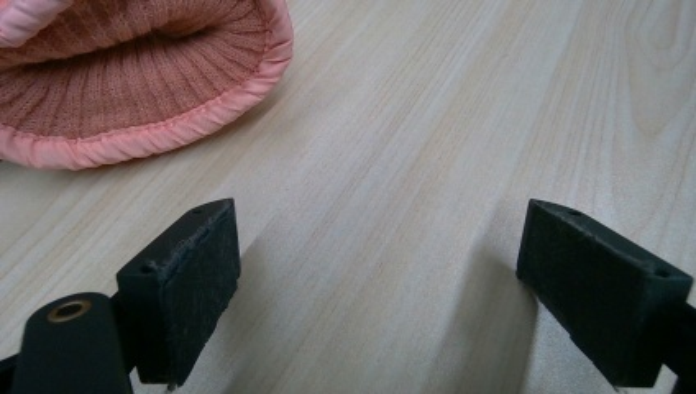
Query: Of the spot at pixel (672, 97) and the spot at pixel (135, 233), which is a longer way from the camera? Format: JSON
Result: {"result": "spot at pixel (672, 97)"}
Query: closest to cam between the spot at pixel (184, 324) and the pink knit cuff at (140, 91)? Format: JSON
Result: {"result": "spot at pixel (184, 324)"}
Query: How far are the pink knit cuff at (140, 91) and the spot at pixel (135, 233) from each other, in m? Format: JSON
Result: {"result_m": 0.044}
